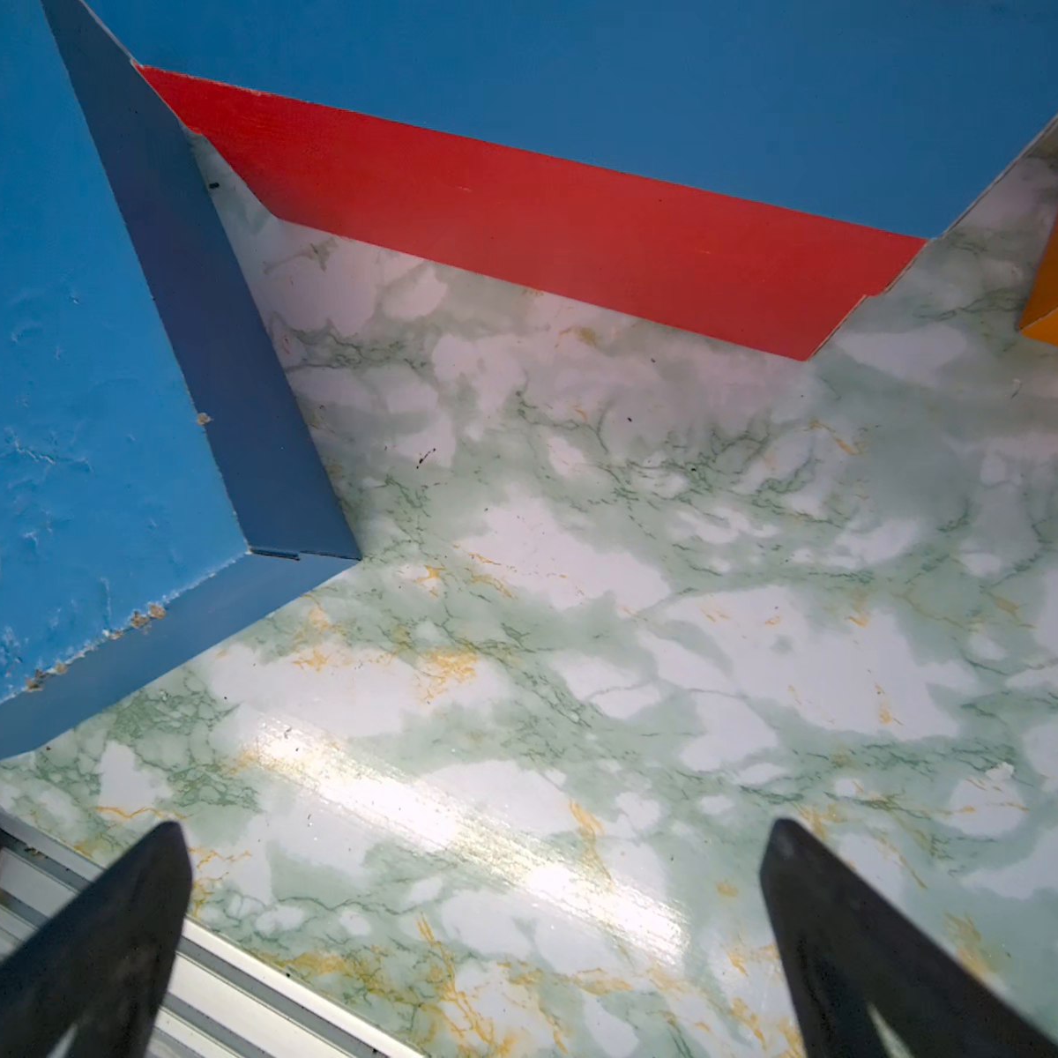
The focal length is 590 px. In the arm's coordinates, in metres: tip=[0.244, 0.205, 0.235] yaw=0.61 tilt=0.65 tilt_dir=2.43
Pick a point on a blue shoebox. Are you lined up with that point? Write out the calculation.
Blue shoebox: pixel (30, 494)
Where the gripper would land if it went straight down: (540, 697)
Offset right in the picture ≈ -0.181 m
Offset up in the picture ≈ 0.078 m
Picture right, in the arm's axes = (cos(yaw), sin(yaw)) = (cos(0.61), sin(0.61)) = (0.820, 0.573)
Picture up, in the arm's axes = (-sin(yaw), cos(yaw)) = (-0.573, 0.820)
Move = offset right × picture right + offset up × picture up = -0.181 × (0.820, 0.573) + 0.078 × (-0.573, 0.820) = (-0.193, -0.040) m
Goal = tip + move = (0.244, 0.205) + (-0.193, -0.040) = (0.051, 0.165) m
Length of the move = √((-0.193)² + (-0.040)²) = 0.197 m
Lined up (within 0.02 m)? 0.197 ≥ 0.02, so no
